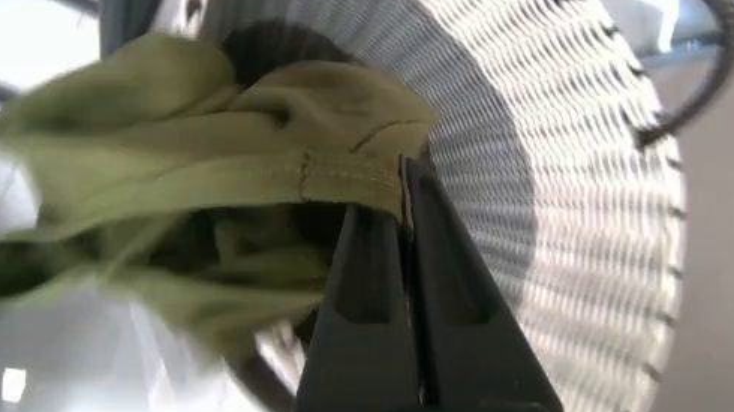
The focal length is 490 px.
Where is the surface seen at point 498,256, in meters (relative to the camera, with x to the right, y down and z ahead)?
(0.146, 0.056, 0.550)

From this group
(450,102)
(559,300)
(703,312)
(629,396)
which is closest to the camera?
(629,396)

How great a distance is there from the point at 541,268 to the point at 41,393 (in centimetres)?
59.6

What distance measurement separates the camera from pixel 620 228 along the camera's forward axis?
427mm

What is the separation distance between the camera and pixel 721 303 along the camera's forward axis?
808mm

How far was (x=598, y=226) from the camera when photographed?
445 millimetres

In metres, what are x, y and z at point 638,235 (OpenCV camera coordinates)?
(0.229, 0.025, 0.413)

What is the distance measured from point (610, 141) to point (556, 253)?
0.403ft

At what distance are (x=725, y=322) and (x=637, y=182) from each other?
0.566m

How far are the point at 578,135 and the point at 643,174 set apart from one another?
68mm

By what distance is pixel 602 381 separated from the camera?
1.358 ft

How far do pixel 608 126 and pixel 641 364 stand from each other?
0.197m

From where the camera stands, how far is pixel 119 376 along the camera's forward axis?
2.014 ft

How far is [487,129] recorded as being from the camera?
1.771 ft

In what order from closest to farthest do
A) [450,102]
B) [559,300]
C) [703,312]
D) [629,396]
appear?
[629,396] < [559,300] < [450,102] < [703,312]

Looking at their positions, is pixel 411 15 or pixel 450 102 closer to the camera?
pixel 411 15

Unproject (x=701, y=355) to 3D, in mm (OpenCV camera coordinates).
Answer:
(548, 245, 811)

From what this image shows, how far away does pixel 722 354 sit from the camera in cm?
78.9

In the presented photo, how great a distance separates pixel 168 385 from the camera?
64.1 cm

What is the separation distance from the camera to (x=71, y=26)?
56.6cm

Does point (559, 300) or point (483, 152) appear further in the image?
point (483, 152)

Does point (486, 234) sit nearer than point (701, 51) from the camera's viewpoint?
Yes

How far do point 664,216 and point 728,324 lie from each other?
0.556 meters
